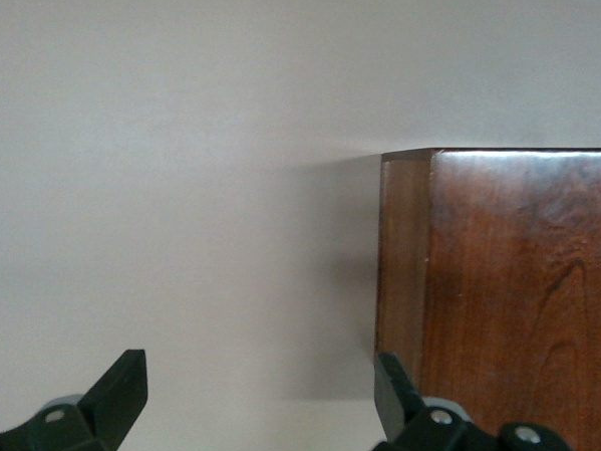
how much do we shift the wrist sideways to center the fingers on the box at pixel (503, 301)
(in millimetres) Format: JSON Use signs: + is left.
=> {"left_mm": -238}
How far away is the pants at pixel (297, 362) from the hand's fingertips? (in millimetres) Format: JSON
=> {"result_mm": null}
